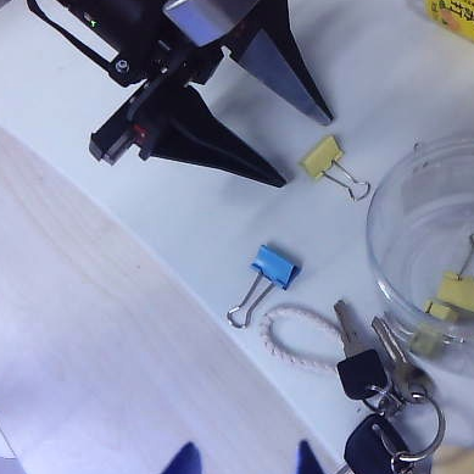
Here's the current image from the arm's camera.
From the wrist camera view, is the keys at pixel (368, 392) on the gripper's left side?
No.
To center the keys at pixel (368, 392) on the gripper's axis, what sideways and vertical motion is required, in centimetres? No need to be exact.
Move the gripper 4cm to the right and 12cm down.
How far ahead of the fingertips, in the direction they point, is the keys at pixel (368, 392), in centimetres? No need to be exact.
Still 13cm.
